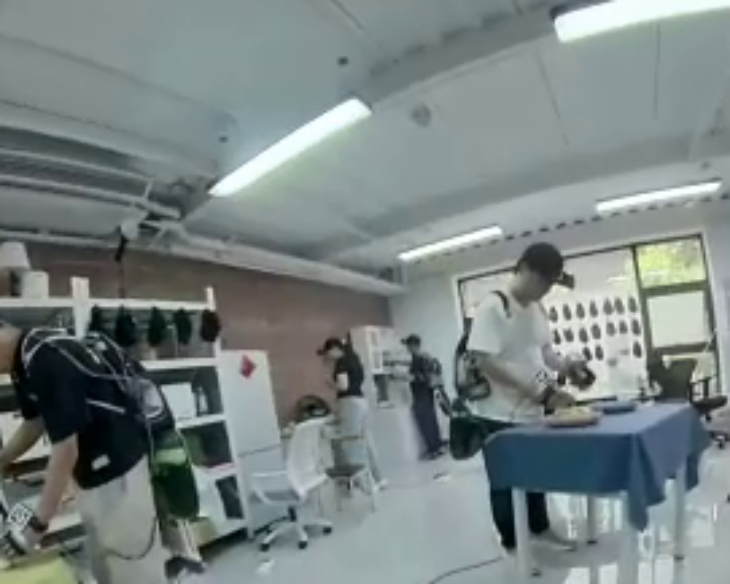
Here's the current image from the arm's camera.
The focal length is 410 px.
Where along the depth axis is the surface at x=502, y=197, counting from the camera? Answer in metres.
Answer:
About 4.043 metres
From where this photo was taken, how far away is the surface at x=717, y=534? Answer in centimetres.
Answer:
About 152.6 centimetres
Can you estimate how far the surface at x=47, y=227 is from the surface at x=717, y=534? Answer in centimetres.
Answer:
About 504.9 centimetres
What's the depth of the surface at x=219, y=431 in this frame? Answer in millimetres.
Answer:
About 2999 millimetres
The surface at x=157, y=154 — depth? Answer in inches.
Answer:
About 108.5 inches
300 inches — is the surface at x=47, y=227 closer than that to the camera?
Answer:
Yep
